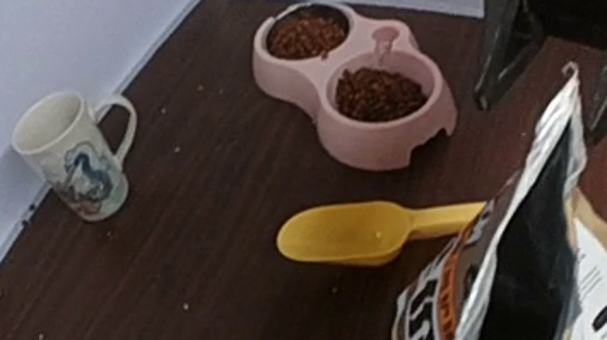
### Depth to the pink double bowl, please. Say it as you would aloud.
Sixty-eight centimetres.

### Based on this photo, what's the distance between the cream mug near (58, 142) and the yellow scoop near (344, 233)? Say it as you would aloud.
Thirty-one centimetres.

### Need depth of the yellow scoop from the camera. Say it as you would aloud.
Fifty-three centimetres.

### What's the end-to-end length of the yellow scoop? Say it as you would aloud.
Sixteen centimetres.

